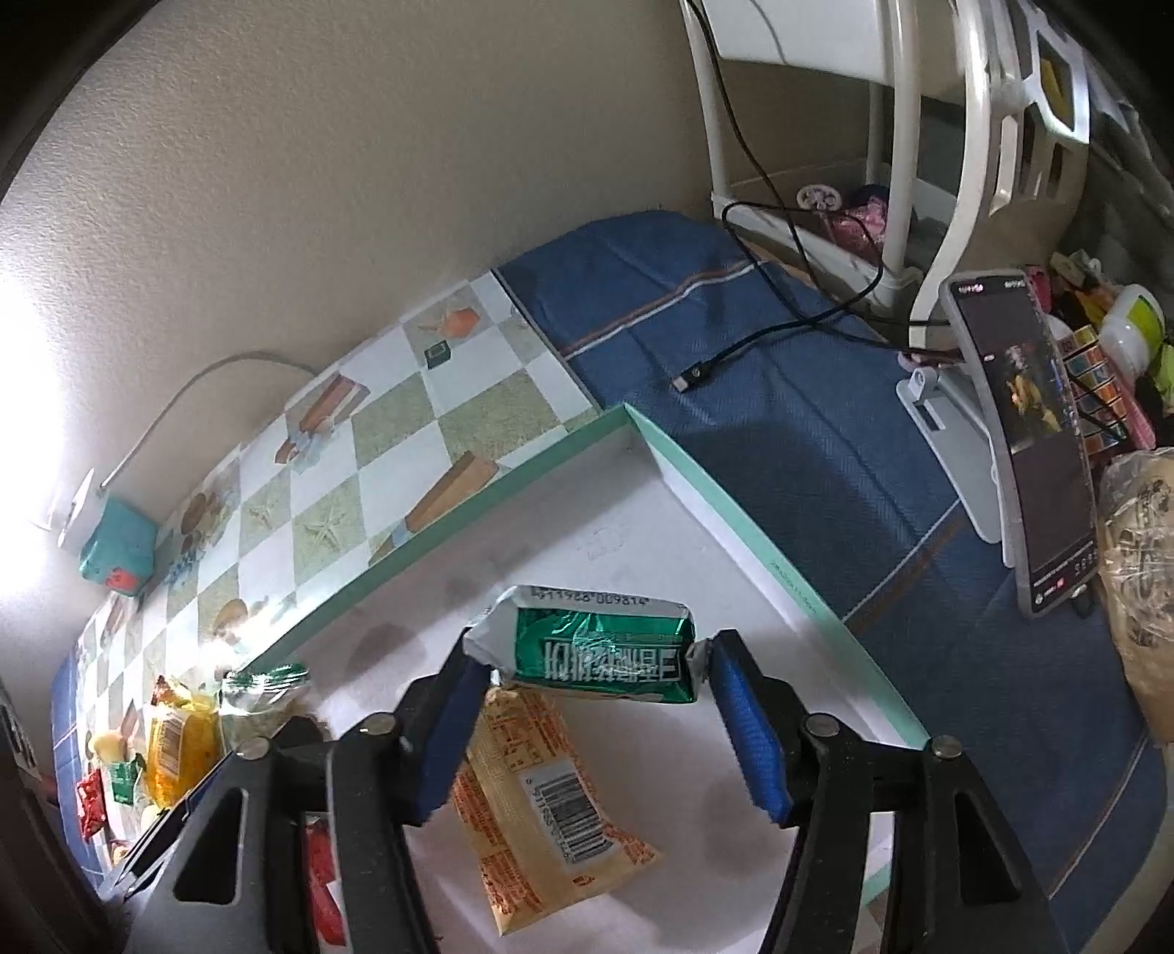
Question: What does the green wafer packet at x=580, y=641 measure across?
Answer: roughly 1.0 inches

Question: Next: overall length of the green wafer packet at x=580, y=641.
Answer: roughly 2.3 inches

